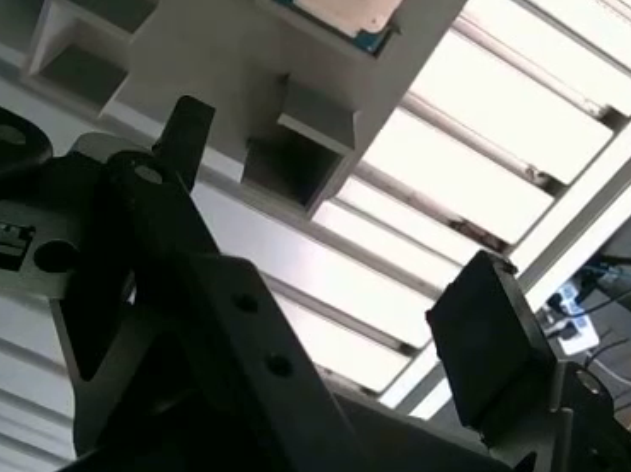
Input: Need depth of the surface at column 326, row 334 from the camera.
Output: The distance between the lens and the surface at column 326, row 334 is 37.1 cm.
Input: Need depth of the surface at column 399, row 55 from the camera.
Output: The distance between the lens and the surface at column 399, row 55 is 28.1 cm.
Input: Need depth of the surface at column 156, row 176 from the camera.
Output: The distance between the lens and the surface at column 156, row 176 is 11.1 cm.
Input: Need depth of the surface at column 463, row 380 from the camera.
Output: The distance between the lens and the surface at column 463, row 380 is 13.4 cm.
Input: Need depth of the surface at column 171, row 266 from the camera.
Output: The distance between the lens and the surface at column 171, row 266 is 8.8 cm.
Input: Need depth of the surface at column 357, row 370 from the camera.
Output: The distance between the lens and the surface at column 357, row 370 is 38.5 cm.
